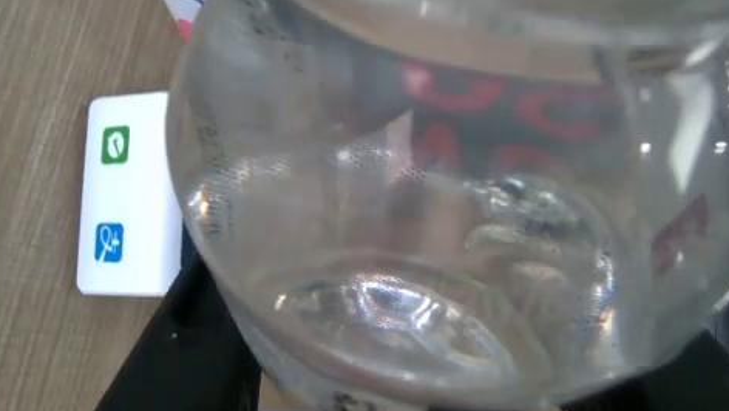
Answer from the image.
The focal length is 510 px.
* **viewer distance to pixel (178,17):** 246 mm
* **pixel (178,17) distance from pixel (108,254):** 121 mm
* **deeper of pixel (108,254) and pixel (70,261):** pixel (70,261)
